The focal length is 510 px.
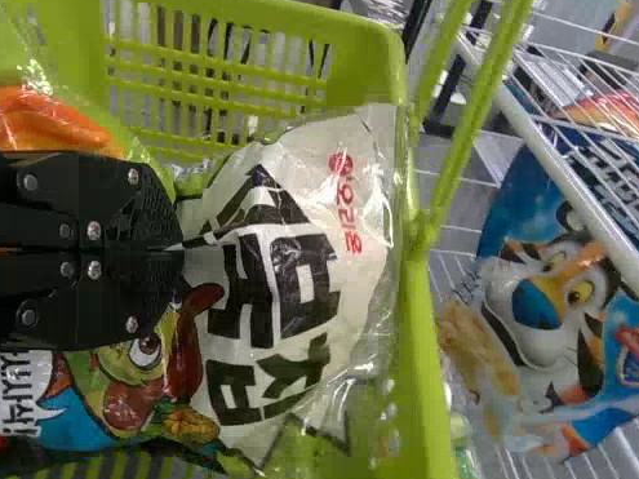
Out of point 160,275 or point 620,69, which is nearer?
point 160,275

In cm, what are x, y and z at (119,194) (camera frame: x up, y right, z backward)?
(1.2, -5.4, -14.2)

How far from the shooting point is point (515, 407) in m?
0.44

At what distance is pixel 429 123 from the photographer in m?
2.48

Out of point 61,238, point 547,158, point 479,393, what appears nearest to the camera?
point 61,238

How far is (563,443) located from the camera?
0.44 metres

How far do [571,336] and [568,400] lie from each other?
0.05 metres

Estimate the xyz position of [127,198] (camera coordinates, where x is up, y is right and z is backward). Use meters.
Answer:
(0.011, -0.053, -0.144)

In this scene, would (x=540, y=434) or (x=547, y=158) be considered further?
(x=540, y=434)

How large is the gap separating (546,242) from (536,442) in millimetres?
184

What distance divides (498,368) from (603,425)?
0.10m

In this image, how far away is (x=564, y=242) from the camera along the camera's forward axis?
43.0 centimetres

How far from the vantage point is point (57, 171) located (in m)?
0.12

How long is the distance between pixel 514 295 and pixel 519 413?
0.350 ft

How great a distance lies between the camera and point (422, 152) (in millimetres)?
2257

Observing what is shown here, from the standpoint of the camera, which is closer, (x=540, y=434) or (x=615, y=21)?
(x=540, y=434)

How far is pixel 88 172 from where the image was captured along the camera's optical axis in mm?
130

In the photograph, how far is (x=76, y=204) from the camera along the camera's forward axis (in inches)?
4.98

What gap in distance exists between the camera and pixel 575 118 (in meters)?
0.46

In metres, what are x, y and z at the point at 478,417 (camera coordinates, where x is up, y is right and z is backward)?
(-0.179, 0.159, -0.496)

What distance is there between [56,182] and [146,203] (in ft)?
0.12

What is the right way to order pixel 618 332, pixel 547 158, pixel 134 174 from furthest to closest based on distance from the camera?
pixel 618 332 → pixel 547 158 → pixel 134 174
